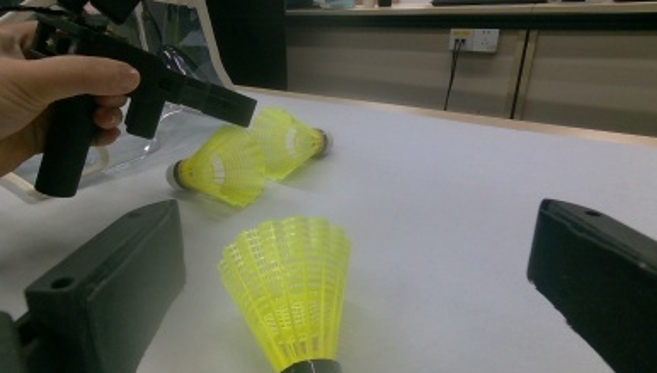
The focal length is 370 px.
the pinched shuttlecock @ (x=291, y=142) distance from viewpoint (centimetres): 34.8
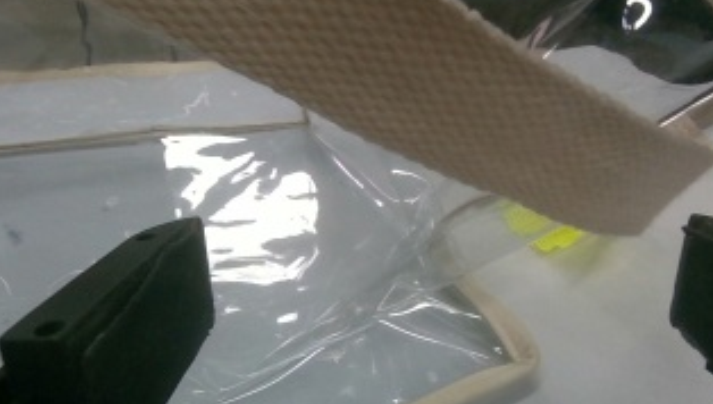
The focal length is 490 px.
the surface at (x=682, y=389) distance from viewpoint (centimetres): 17.9
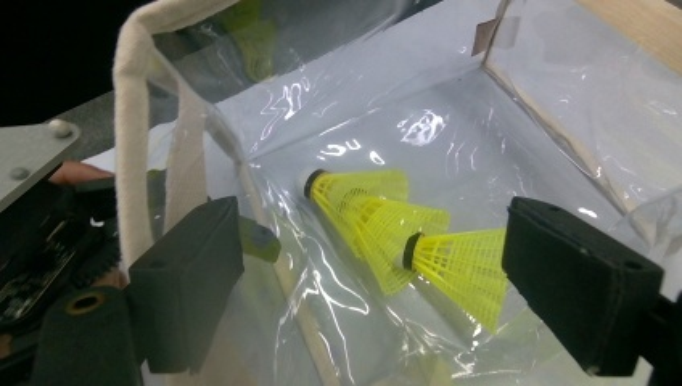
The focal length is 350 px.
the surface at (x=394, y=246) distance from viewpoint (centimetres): 22.0
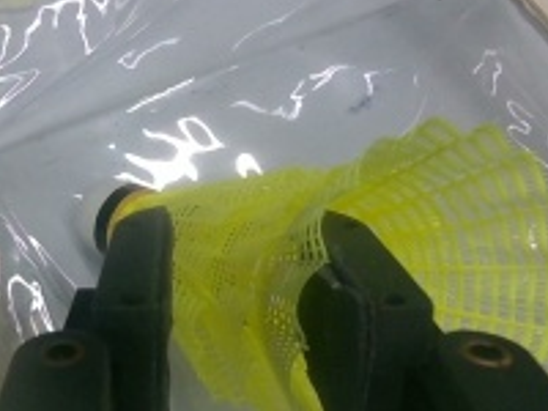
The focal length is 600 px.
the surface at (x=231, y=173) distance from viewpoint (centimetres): 22.0
